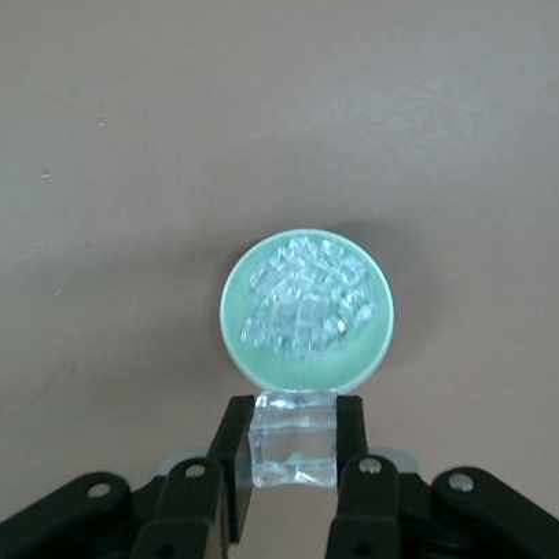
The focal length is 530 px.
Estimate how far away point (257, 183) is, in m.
0.449
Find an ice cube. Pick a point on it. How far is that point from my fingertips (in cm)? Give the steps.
Where the fingertips would meet: at (294, 425), depth ≈ 16.4 cm
Ice cube: at (293, 438), depth ≈ 14.2 cm
Ahead = object depth - fingertip depth = 14.2 - 16.4 = -2.2 cm
Right of the fingertips ≈ 0.1 cm
Down from the fingertips ≈ -0.4 cm
Straight-line distance = √(ahead² + right² + down²) = √((-2.2)² + 0.1² + (-0.4)²) = 2.2 cm
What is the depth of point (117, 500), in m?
0.106
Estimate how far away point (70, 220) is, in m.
0.455
